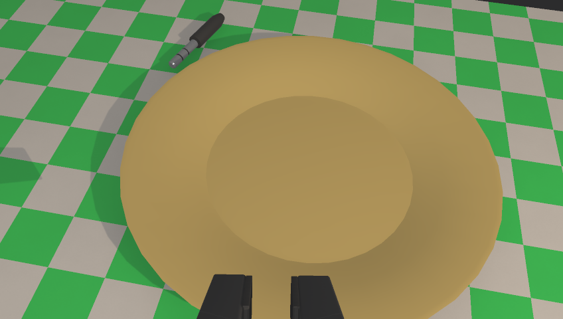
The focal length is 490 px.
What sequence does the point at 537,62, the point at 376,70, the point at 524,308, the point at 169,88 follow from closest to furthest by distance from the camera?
the point at 524,308 → the point at 169,88 → the point at 376,70 → the point at 537,62

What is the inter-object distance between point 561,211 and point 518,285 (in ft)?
0.203

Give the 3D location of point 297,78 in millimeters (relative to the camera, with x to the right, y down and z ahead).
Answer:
(11, -56, 341)

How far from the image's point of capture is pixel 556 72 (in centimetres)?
36.7

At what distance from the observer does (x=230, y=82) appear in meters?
0.332

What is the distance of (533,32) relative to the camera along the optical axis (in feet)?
1.301

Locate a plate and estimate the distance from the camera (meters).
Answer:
(313, 179), 0.294 meters

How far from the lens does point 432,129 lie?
0.312 metres

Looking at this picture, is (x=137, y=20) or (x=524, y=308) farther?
(x=137, y=20)

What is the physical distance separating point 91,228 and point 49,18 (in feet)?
0.669

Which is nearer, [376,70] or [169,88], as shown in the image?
[169,88]

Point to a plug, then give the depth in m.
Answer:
[198,38], 0.363 m

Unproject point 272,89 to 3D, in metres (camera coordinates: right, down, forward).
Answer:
(-0.006, -0.048, 0.336)

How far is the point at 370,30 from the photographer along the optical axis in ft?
1.283

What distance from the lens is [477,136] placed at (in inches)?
11.84

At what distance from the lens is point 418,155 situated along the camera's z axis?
1.000 feet

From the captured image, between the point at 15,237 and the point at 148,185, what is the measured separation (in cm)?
7.7

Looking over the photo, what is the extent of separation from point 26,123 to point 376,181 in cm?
22.8

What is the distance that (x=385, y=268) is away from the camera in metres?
0.254
